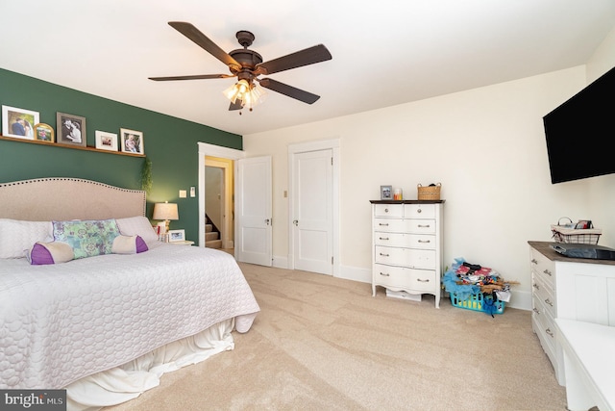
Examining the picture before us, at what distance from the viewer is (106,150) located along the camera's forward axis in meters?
3.32

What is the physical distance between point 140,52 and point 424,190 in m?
3.22

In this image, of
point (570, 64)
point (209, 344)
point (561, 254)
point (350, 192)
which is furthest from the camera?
point (350, 192)

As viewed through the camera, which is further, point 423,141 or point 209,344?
point 423,141

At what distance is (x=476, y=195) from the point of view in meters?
3.18

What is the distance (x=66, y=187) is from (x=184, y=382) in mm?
2599

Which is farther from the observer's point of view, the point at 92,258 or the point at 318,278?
the point at 318,278

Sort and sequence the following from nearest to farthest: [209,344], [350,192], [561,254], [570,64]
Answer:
[561,254] < [209,344] < [570,64] < [350,192]

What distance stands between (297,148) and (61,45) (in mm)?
3031

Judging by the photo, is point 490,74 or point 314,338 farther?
point 490,74

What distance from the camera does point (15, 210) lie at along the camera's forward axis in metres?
2.63

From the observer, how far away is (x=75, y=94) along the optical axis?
311cm

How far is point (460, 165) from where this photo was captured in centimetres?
326

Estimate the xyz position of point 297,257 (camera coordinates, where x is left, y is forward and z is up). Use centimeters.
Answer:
(18, 467, -91)

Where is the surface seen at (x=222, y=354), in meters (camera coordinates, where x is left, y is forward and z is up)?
(0.67, 2.09, -1.17)

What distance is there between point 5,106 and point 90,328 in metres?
2.68

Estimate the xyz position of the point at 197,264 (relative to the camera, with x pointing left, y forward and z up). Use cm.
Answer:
(88, 213, -47)

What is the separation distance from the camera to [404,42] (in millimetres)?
2205

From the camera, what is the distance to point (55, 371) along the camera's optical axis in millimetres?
1414

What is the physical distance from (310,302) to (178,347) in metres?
1.52

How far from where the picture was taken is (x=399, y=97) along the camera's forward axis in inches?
135

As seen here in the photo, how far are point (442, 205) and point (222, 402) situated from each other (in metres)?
3.05

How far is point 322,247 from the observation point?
14.5ft
